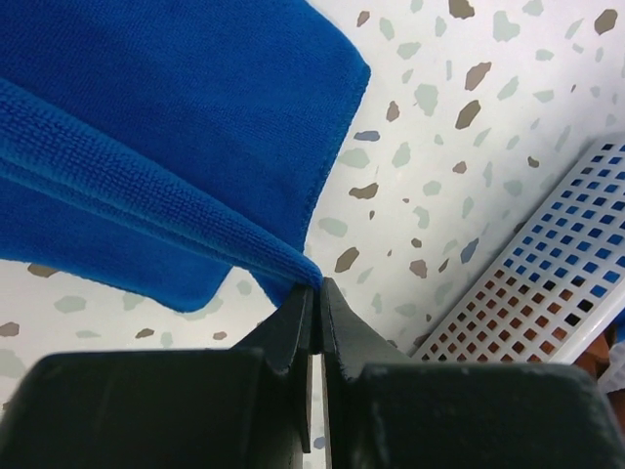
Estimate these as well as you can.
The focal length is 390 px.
Operator: For this image, determine the depth of point x=80, y=139. [mm]
Robot: 114 mm
Operator: Please tell me the depth of point x=24, y=347 as seen from the camera. [mm]
Robot: 202 mm
Operator: Is point x=424, y=277 or is point x=174, y=333 the farther one from the camera?
Robot: point x=424, y=277
Operator: How much is the distance from point x=424, y=277 to point x=421, y=91, in mm?
Robot: 133 mm
